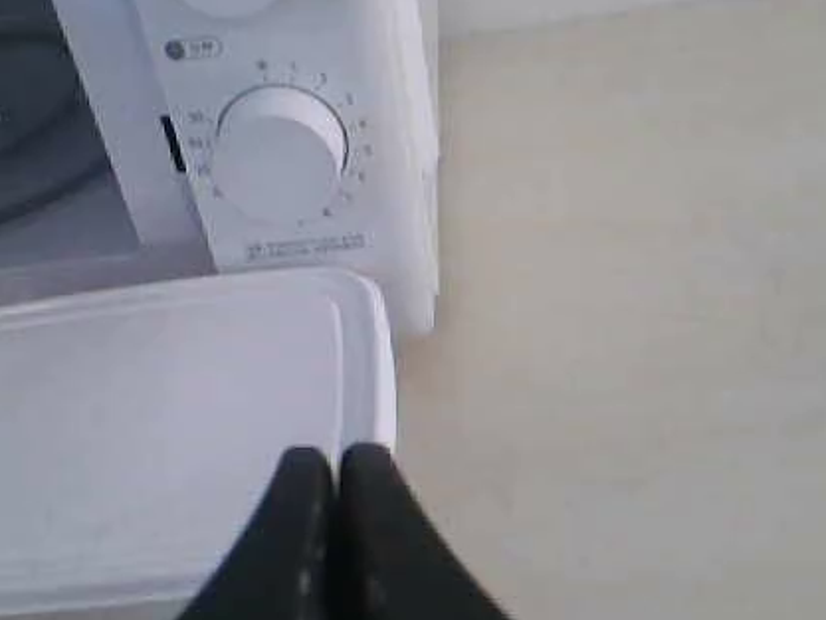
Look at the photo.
left/right distance from the fingertips to the container at (86, 452)
Options: left by 0.078 metres | right by 0.078 metres
left by 0.078 metres
Say the depth of the container at (86, 452).
Options: 0.176 metres | 0.310 metres | 0.546 metres
0.310 metres
